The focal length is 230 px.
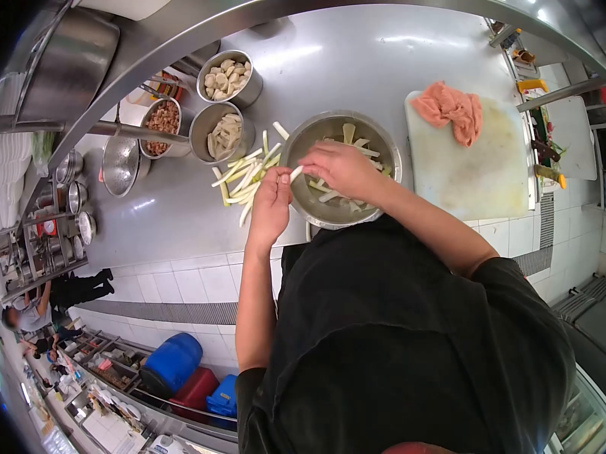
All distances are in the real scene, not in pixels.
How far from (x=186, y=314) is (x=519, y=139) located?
2505mm

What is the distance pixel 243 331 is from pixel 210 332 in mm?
1745

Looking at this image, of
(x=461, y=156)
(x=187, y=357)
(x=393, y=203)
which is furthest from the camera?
(x=187, y=357)

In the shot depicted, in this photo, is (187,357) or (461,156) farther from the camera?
(187,357)

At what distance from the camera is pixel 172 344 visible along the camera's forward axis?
160.9 centimetres

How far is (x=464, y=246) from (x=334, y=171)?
0.815ft

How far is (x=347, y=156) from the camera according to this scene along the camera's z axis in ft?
1.111

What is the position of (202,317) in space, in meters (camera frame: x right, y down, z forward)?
(-0.910, 0.792, 1.832)

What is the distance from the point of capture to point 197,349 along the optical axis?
1.860m

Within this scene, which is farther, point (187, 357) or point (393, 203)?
point (187, 357)

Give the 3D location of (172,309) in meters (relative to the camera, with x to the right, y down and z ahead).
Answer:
(-1.289, 0.786, 1.921)

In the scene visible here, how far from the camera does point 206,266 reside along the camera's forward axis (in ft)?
5.671

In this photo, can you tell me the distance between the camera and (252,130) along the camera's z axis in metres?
0.586

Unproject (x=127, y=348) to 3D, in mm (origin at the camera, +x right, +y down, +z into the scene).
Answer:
(-2279, 1507, 2032)

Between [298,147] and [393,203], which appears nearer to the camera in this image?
[393,203]

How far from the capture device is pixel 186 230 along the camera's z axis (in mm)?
1421

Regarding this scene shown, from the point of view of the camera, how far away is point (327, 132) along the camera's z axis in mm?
538

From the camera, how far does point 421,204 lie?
349 millimetres

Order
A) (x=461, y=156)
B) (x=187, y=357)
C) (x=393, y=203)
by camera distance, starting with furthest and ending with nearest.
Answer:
(x=187, y=357)
(x=461, y=156)
(x=393, y=203)

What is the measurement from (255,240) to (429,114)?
48.1cm

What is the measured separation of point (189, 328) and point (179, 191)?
148.5cm

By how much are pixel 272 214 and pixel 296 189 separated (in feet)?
0.669

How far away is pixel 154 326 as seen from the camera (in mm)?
1973
